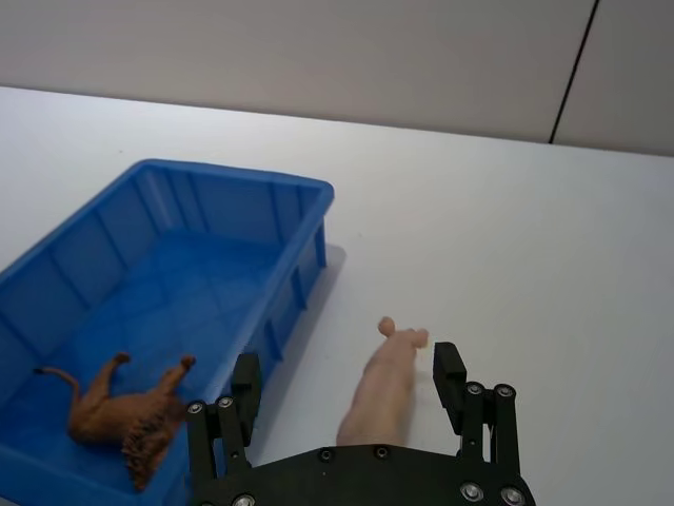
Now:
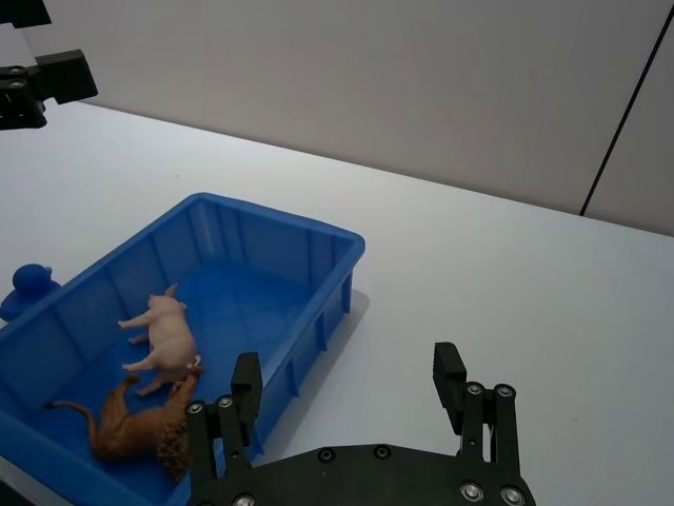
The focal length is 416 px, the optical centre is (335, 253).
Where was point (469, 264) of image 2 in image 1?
[443, 204]
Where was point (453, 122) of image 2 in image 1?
[411, 60]
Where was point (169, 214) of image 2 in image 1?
[113, 185]
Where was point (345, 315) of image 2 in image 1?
[322, 270]
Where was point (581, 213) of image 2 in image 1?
[551, 141]
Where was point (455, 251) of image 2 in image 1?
[428, 193]
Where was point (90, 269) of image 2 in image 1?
[27, 253]
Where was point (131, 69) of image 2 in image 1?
[51, 39]
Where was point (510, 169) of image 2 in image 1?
[474, 104]
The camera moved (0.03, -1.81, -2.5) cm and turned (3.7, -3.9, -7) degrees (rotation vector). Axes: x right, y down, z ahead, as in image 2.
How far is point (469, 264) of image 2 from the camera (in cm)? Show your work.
Same point in image 1: (443, 204)
Lens distortion: small
Without the rotation = (443, 204) rotated by (-3.7, 3.9, 7) degrees = (477, 246)
Shift in y = 246 - 264 = -18 px
Pixels from centre = 246 - 253 = -7 px
Depth = (focal length * move down - pixels from centre * move ahead) / shift = (416 * (-1.81) - (-7) * (-2.5)) / (-18) = (-752.96 - 17.5) / (-18) = -770.46 / (-18) = 42.8 cm
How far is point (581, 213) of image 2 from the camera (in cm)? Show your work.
Same point in image 1: (551, 141)
Lens distortion: small
Without the rotation = (551, 141) rotated by (-3.7, 3.9, 7) degrees = (596, 195)
Shift in y = 195 - 213 = -18 px
Pixels from centre = 195 - 253 = -58 px
Depth = (focal length * move down - pixels from centre * move ahead) / shift = (416 * (-1.81) - (-58) * (-2.5)) / (-18) = (-752.96 - 145) / (-18) = -897.96 / (-18) = 49.9 cm
